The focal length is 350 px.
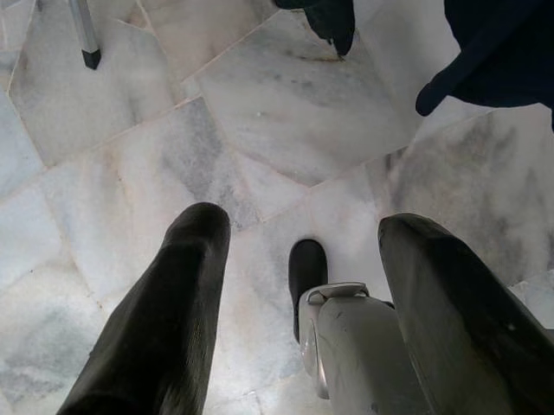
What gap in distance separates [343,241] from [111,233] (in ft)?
1.42

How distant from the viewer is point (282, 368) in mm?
646

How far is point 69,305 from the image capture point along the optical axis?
657 mm

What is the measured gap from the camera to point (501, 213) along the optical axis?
64.3 centimetres

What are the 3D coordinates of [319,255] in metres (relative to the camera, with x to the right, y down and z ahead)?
(0.072, 0.087, 0.631)

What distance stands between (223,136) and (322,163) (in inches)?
7.47

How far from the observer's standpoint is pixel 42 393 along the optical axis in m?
0.66

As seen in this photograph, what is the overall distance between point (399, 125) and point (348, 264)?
0.27 metres

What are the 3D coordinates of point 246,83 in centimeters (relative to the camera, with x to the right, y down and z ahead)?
(-6.3, -23.0, 64.8)

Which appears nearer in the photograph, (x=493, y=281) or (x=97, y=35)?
(x=493, y=281)

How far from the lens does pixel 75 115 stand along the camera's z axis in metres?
0.66

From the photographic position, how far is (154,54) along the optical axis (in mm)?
651

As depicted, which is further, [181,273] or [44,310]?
[44,310]

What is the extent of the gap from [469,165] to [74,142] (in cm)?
73.8

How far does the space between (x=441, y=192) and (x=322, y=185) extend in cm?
21.9

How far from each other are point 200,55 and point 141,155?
0.22 metres

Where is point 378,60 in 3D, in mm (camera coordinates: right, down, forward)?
(182, -271, 643)

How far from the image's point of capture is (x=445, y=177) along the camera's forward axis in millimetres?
643

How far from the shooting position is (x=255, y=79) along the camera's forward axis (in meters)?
0.65

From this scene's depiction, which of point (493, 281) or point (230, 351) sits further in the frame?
point (230, 351)

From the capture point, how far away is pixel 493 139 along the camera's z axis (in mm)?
642
